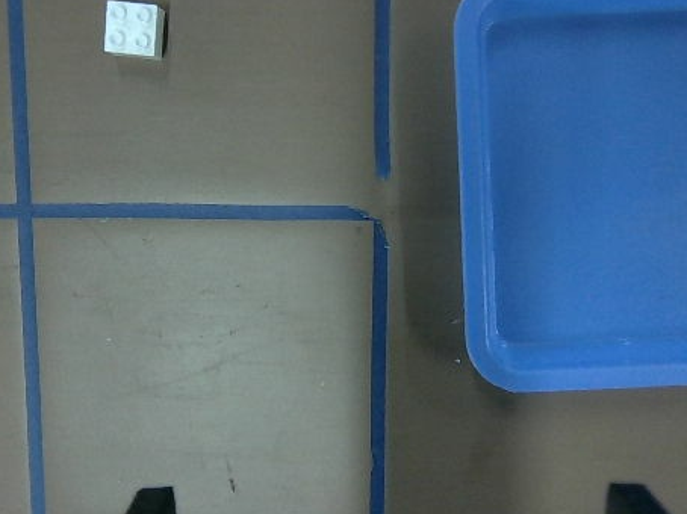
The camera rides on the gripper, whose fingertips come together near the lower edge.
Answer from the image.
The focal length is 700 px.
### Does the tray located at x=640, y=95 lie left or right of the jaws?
Right

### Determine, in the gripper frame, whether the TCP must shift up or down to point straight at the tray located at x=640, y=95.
Up

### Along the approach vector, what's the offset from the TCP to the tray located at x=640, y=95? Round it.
31 cm

